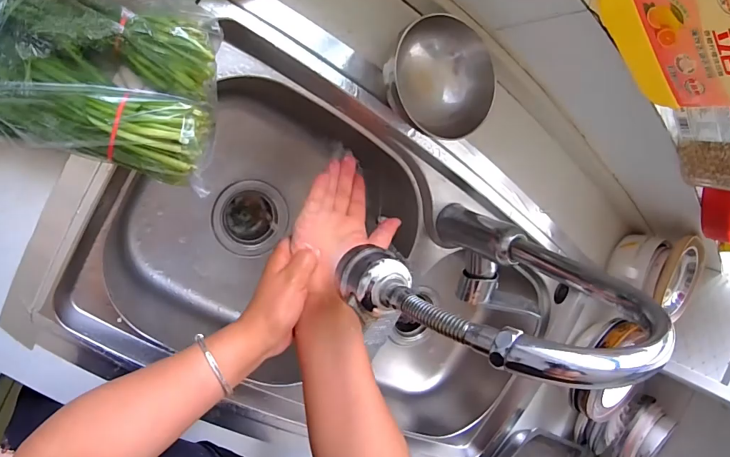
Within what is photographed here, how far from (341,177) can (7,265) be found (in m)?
0.368

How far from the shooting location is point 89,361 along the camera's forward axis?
375 millimetres

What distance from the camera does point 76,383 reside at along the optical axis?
1.223ft

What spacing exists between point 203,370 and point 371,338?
259 mm

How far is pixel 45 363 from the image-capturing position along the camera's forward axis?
35.6 centimetres

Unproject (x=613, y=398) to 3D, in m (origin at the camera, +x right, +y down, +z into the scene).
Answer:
(0.457, 0.303, 0.651)

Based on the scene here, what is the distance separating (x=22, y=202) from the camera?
1.058 feet

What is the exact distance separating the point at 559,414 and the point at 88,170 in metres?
0.906

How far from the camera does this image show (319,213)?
0.443 meters

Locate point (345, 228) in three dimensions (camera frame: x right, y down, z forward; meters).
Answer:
(-0.020, 0.000, 0.447)

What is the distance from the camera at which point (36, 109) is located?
0.260m

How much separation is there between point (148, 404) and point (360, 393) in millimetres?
180

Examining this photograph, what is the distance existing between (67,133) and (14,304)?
203 mm

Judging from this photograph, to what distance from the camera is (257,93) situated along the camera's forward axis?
1.764 feet

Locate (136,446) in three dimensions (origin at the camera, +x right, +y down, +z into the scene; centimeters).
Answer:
(-16.3, 17.2, 27.1)

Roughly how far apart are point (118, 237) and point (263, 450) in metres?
0.328

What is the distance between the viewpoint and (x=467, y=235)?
498 mm

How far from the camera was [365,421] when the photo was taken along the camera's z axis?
1.188 ft
